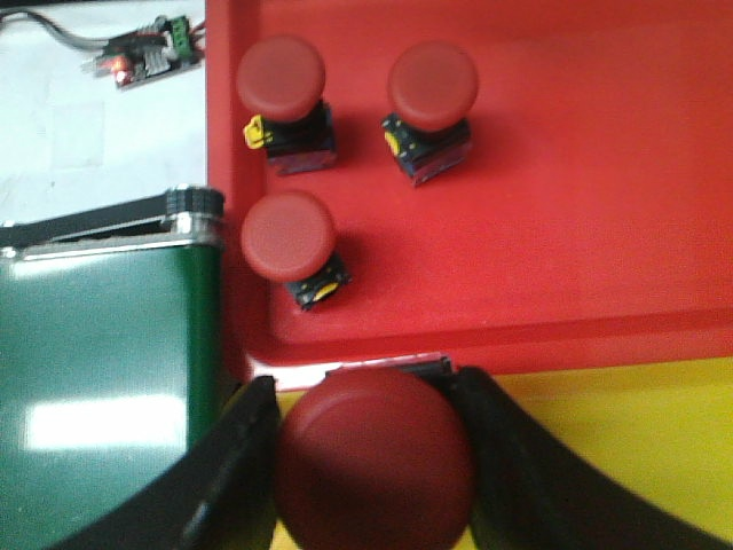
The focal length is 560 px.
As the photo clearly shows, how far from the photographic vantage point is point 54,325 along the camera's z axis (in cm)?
23.1

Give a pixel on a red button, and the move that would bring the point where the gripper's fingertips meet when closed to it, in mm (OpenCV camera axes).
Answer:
[375,472], offset (-1, 4, -21)

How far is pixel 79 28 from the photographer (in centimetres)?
34.8

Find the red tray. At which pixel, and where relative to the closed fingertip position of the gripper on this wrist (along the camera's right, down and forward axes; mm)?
[596, 229], offset (119, -49, 181)

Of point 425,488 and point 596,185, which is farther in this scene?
point 596,185

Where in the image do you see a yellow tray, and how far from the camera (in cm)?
(619, 435), 27.6 cm

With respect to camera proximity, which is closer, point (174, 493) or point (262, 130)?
point (174, 493)

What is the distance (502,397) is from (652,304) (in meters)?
0.227

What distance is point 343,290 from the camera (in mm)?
294

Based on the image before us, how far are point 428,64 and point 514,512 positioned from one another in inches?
7.76

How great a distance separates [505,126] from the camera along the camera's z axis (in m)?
0.313

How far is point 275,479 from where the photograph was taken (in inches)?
3.80

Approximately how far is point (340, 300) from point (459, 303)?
6.2 cm

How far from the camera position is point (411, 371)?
113 millimetres

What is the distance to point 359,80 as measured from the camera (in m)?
0.323

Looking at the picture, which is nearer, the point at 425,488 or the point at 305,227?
the point at 425,488

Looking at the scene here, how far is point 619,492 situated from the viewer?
72 mm

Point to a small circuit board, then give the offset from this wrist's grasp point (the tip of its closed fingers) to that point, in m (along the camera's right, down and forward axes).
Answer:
(143,55), offset (-0.133, -0.154, 0.220)

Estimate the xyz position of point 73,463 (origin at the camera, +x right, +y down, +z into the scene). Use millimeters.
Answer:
(-111, 77, 218)

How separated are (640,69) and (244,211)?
0.763 ft

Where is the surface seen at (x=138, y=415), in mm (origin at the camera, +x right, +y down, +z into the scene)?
(-88, 60, 222)
